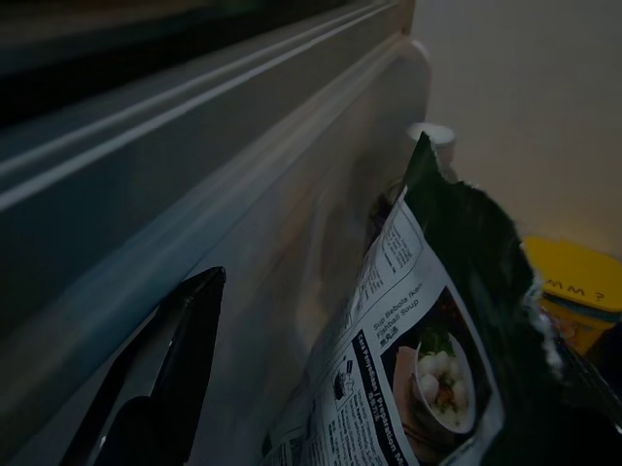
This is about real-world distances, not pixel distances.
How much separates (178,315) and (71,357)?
0.021 meters

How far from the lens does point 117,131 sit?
0.085 m

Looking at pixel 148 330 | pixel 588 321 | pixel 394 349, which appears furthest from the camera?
pixel 588 321

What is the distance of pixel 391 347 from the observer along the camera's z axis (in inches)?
4.24

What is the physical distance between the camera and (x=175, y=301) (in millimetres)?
87

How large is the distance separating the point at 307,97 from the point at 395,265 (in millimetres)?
97

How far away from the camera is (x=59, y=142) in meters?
0.074

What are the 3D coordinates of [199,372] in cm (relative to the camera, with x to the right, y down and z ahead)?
(-2.6, 3.1, 8.8)

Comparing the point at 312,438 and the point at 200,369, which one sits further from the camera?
the point at 312,438

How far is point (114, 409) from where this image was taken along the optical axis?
0.064m

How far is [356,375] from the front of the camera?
0.396 ft

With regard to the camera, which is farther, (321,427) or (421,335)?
(321,427)

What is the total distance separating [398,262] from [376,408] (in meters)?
0.041

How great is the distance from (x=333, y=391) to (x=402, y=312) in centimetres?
4.6

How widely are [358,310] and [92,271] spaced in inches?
3.20

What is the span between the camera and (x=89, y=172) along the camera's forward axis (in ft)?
0.254

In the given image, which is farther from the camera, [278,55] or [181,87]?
[278,55]

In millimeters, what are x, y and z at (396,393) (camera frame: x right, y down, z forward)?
(22, 42, 103)

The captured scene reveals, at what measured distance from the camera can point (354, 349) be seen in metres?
0.124

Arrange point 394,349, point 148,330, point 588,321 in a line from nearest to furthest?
1. point 148,330
2. point 394,349
3. point 588,321

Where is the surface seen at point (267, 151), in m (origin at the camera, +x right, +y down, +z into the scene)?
(-0.017, -0.031, 0.146)

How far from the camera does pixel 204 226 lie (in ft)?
0.369
